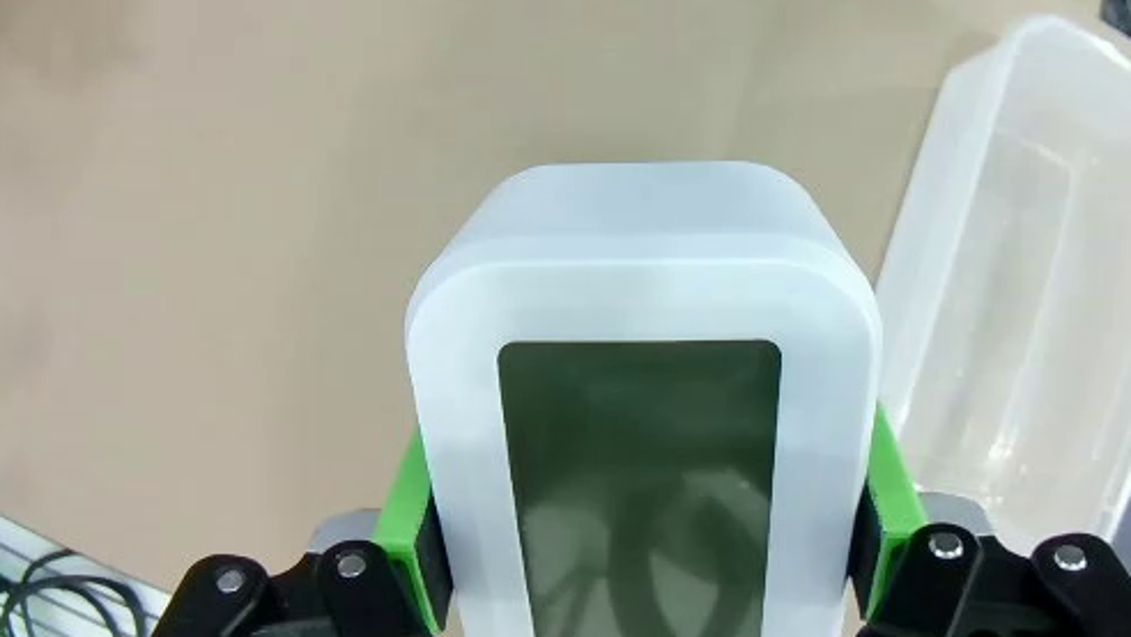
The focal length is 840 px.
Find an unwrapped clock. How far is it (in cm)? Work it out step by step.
Position in the image: (644, 426)
Endpoints: (426, 443), (869, 433)
Apparent span = sqrt((869 - 426)^2 + (443 - 433)^2) = 443 px
True span: about 6.1 cm
Depth = focal length * true span / apparent span = 840 * 6.1 / 443 = 11.6 cm
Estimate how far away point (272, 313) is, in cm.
45.2
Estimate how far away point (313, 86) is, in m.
0.458
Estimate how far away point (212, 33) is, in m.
0.444
